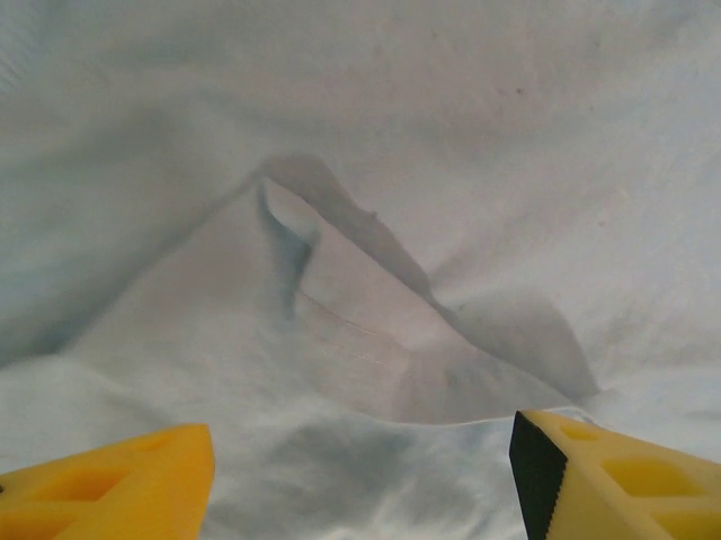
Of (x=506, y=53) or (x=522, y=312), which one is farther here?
(x=522, y=312)

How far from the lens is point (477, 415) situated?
0.571ft

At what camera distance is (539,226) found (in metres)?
0.157

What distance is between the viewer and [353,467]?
0.534ft

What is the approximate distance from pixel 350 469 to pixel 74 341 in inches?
4.01

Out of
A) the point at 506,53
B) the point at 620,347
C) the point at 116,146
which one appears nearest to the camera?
the point at 116,146

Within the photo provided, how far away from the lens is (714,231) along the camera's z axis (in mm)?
185

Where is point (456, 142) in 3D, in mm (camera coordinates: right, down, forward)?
(32, -40, 138)

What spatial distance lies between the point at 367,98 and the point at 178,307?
8.1cm

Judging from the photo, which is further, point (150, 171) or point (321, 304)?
point (321, 304)

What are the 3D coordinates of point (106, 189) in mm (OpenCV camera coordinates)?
(-64, -21, 113)

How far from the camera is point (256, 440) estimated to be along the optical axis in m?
0.147

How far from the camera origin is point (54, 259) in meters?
0.114

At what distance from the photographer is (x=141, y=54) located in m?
0.107

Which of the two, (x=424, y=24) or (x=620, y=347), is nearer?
(x=424, y=24)

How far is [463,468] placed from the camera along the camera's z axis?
180mm

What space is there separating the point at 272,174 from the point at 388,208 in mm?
37

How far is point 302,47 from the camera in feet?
0.385

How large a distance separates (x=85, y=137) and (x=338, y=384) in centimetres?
10.3

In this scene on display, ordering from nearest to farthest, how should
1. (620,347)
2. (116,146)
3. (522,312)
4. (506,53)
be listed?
(116,146) → (506,53) → (522,312) → (620,347)

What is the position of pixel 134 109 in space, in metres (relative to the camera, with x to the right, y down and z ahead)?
(-0.055, -0.040, 0.110)

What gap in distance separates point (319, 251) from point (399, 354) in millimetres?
48

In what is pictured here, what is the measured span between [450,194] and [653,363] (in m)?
0.136
